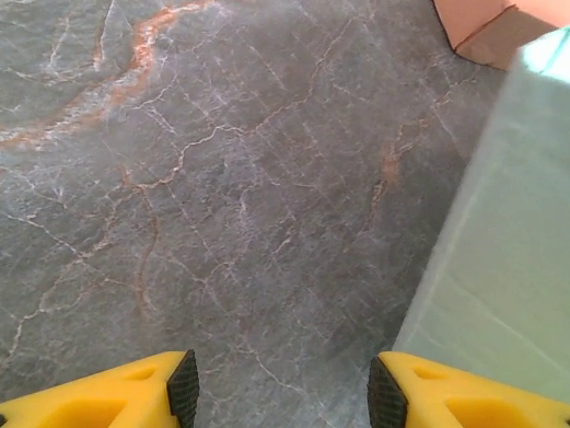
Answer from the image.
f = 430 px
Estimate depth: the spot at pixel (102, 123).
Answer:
12.8 centimeters.
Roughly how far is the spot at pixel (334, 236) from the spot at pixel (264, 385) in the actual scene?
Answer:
6.0 centimeters.
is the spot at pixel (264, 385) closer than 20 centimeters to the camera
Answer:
Yes.
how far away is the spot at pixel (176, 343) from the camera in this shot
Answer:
11.8 centimeters.
